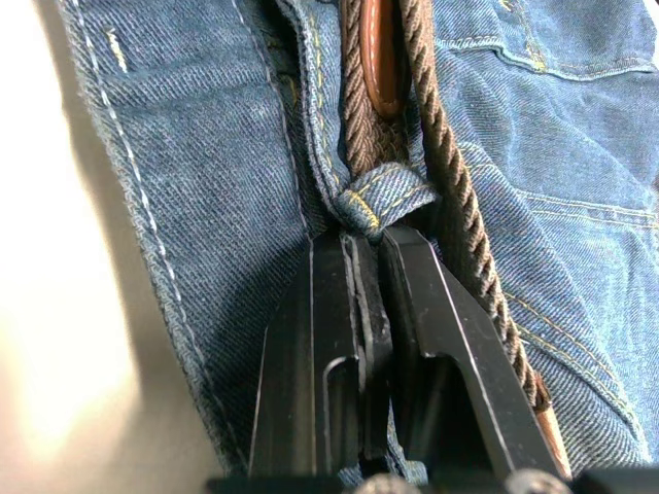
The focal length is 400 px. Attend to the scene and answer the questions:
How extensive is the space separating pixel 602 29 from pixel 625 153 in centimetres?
6.5

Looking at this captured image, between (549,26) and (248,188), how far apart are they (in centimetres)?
16.7

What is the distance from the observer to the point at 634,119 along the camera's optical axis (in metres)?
0.193

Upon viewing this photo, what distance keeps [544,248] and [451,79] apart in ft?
0.194

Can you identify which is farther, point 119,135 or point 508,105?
point 508,105

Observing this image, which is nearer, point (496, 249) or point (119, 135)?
point (119, 135)

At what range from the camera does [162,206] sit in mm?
80

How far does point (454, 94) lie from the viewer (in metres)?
0.127

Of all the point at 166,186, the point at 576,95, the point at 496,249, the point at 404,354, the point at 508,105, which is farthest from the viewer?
the point at 576,95

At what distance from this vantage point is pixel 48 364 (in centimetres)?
7.3

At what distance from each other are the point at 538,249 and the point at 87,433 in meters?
0.111

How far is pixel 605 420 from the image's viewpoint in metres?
0.096

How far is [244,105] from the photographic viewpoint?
0.093 metres

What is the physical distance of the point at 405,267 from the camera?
69 millimetres

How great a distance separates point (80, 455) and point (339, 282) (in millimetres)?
57

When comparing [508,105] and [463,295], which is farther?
[508,105]

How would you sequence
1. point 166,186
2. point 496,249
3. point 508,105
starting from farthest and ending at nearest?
1. point 508,105
2. point 496,249
3. point 166,186

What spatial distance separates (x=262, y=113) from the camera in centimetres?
9.3

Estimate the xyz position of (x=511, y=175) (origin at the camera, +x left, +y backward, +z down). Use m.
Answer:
(-0.059, -0.132, -0.022)

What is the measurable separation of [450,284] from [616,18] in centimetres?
21.5

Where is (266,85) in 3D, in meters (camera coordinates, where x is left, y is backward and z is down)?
(0.015, -0.094, -0.036)

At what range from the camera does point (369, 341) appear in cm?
6.3

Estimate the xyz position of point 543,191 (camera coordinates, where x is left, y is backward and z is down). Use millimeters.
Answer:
(-73, -139, -17)
